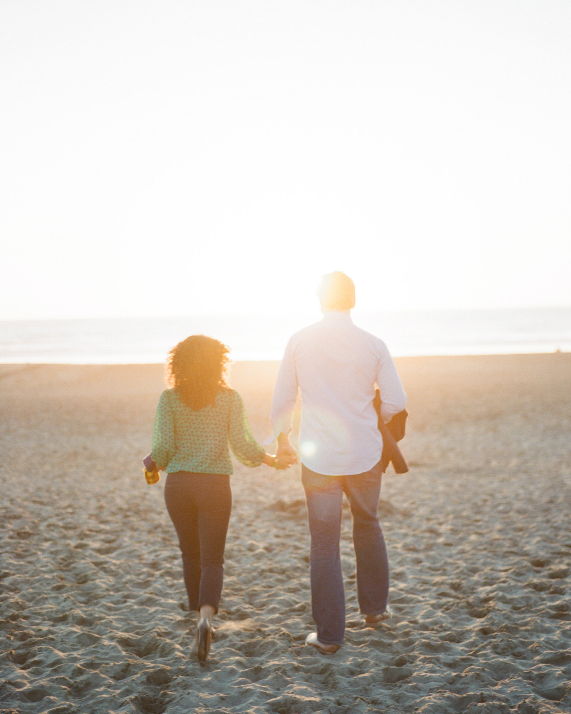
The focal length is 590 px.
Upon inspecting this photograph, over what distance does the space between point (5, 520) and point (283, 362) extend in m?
4.78

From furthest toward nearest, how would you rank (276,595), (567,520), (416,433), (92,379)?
(92,379), (416,433), (567,520), (276,595)

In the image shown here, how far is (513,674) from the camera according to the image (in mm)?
3425

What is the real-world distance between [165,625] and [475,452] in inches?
286

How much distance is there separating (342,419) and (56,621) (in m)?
2.60

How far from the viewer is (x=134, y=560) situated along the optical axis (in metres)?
5.62

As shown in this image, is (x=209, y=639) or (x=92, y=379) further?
(x=92, y=379)

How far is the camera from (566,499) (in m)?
7.15

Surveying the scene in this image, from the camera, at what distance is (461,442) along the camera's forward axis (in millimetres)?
11074

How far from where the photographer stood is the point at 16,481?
8.77 meters

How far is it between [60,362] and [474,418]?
2557 centimetres

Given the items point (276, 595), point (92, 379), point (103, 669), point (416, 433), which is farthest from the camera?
point (92, 379)

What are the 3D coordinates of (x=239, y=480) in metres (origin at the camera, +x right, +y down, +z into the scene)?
(-0.72, 1.92, 9.20)

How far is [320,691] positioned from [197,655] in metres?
0.78

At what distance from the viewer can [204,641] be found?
359cm

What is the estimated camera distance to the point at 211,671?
3568 millimetres

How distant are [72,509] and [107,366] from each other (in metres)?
17.4

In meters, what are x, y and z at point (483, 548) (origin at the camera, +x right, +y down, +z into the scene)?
(1.92, 1.86, 5.73)

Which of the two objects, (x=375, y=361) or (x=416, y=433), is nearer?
(x=375, y=361)

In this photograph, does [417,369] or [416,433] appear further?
[417,369]

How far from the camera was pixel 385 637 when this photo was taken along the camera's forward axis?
3959 mm

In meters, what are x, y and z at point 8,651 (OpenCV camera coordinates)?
(-1.75, 1.86, 3.76)

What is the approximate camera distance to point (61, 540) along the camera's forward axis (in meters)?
6.15
